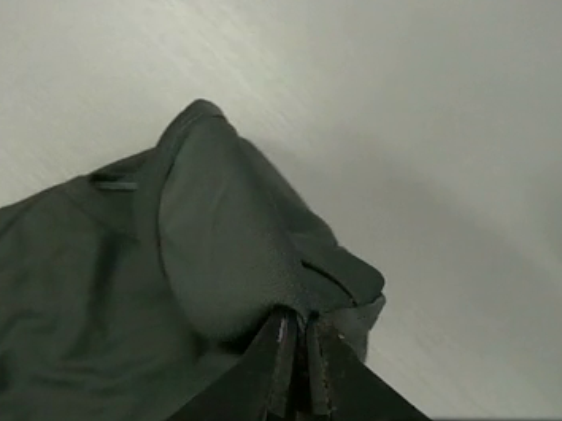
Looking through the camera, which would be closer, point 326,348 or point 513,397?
point 326,348

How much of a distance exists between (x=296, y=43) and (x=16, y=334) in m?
0.224

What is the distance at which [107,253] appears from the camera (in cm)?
34.3

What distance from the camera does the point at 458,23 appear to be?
0.373 metres

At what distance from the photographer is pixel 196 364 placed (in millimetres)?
336

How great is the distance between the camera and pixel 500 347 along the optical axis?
0.355 meters

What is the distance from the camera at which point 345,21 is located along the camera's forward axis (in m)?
0.369

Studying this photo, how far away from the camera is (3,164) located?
1.148 feet

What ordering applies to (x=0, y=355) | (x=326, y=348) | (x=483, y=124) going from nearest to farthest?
(x=326, y=348)
(x=0, y=355)
(x=483, y=124)

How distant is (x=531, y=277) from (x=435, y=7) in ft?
0.554

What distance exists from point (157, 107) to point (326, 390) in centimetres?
28.8

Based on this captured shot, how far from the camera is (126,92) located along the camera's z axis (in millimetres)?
357

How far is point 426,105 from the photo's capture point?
0.366 metres

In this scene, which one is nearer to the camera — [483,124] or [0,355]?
[0,355]

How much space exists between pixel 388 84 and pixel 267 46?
73 mm

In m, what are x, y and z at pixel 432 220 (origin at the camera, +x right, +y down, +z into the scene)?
(0.088, 0.006, 0.359)

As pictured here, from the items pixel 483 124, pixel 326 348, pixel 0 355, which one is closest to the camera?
pixel 326 348

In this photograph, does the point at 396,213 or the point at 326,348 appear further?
the point at 396,213

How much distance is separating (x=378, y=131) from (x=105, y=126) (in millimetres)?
155

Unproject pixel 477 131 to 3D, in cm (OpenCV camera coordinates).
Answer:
(11.5, -4.6, 36.6)

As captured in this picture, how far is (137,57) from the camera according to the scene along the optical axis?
1.180 ft

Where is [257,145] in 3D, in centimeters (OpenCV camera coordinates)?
(-1.3, -3.7, 35.8)

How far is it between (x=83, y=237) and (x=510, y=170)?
0.246 meters
